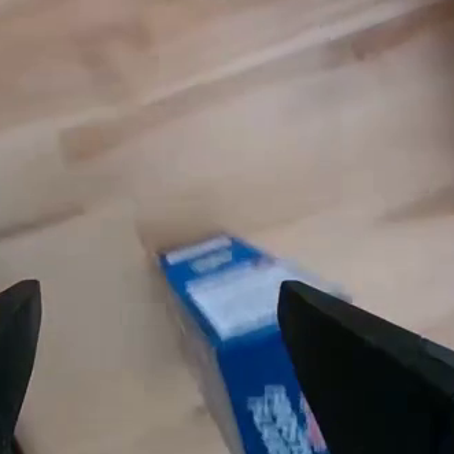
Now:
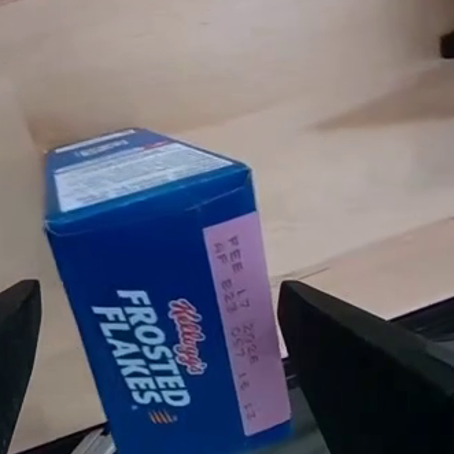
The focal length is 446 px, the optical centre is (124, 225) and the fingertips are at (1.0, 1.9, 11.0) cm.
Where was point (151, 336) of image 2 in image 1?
[287, 425]
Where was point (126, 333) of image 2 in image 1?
[270, 424]
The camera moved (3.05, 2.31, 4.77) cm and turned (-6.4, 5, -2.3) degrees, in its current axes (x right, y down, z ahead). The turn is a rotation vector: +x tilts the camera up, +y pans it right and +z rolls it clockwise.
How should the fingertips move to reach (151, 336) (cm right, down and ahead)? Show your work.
In image 1: (287, 425)
Lens distortion: small
Without the rotation = (287, 425) rotated by (6.4, -5, 2.3) degrees = (232, 369)
Shift in x = 232 − 151 = 81 px
Pixels from centre = 232 − 124 = 108 px
Depth = (focal length × move right − pixels from centre × move ahead) ÷ shift = (446 × 3.05 − 108 × 4.77) ÷ 81 = (1360.3 − 515.16) ÷ 81 = 845.14 ÷ 81 = 10.4 cm
Right of the camera = (x − centre x) × depth ÷ focal length = (151 − 124) × 10.4 ÷ 446 = 0.6 cm
Down from the camera = (y − centre y) × depth ÷ focal length = (336 − 225) × 10.4 ÷ 446 = 2.6 cm
From the fingertips = (right, down, depth) − fingertips = (0.6, 2.6, 10.4) − (1.0, 1.9, 11.0) = (-0.4, 0.7, -0.6) cm
Between the fingers? yes
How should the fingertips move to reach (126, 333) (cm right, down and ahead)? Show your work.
In image 1: (270, 424)
Lens distortion: small
Without the rotation = (270, 424) rotated by (6.4, -5, 2.3) degrees = (216, 368)
Shift in x = 216 − 126 = 90 px
Pixels from centre = 216 − 124 = 92 px
Depth = (focal length × move right − pixels from centre × move ahead) ÷ shift = (446 × 3.05 − 92 × 4.77) ÷ 90 = (1360.3 − 438.84) ÷ 90 = 921.46 ÷ 90 = 10.2 cm
Right of the camera = (x − centre x) × depth ÷ focal length = (126 − 124) × 10.2 ÷ 446 = 0.0 cm
Down from the camera = (y − centre y) × depth ÷ focal length = (333 − 225) × 10.2 ÷ 446 = 2.5 cm
From the fingertips = (right, down, depth) − fingertips = (0.0, 2.5, 10.2) − (1.0, 1.9, 11.0) = (-1.0, 0.6, -0.8) cm
Between the fingers? yes
